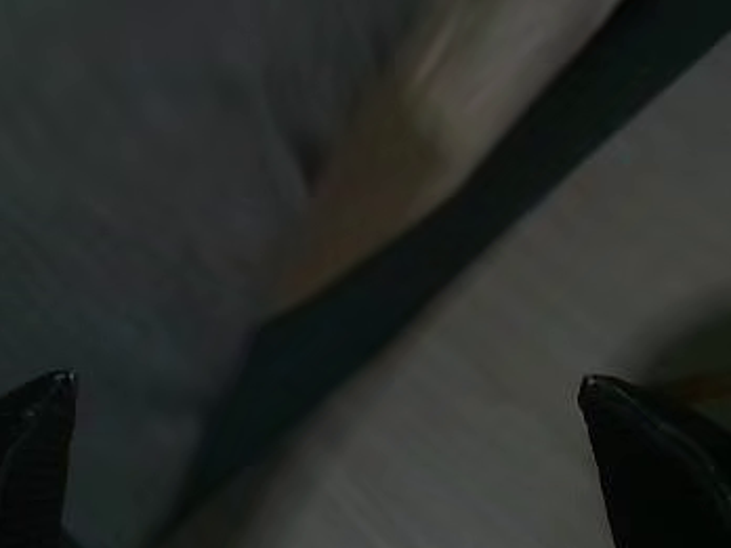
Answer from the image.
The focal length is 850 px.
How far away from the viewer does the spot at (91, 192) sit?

Looks like 201 mm.

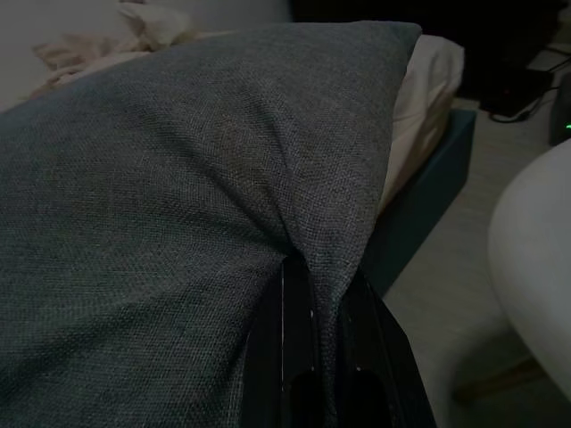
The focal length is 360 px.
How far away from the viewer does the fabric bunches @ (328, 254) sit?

Looks like 88 mm.

